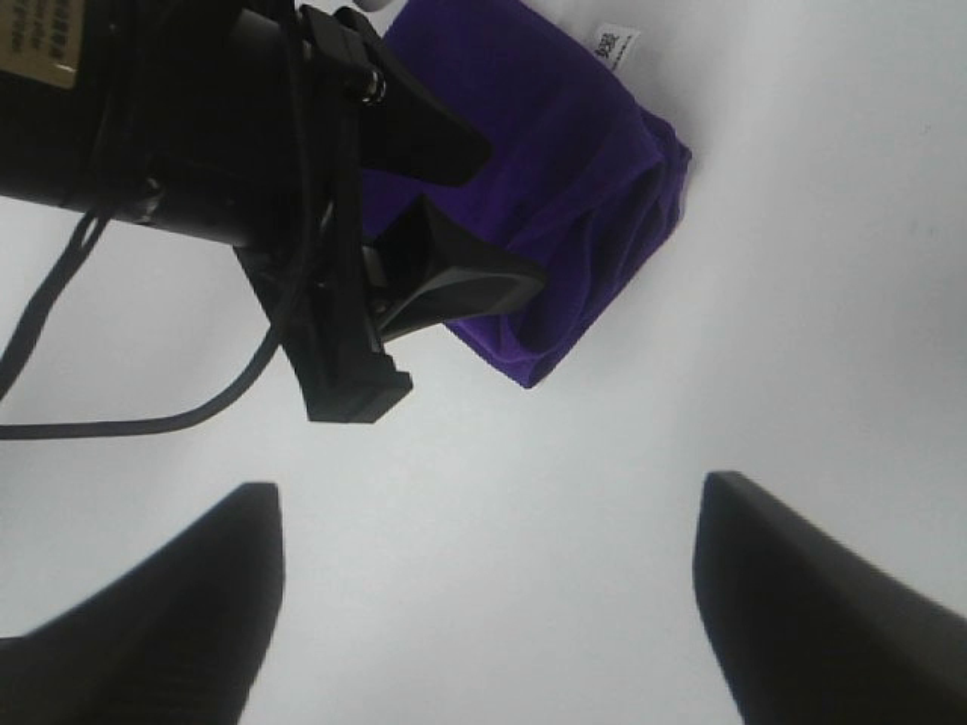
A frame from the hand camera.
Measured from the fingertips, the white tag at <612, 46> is 279mm away.
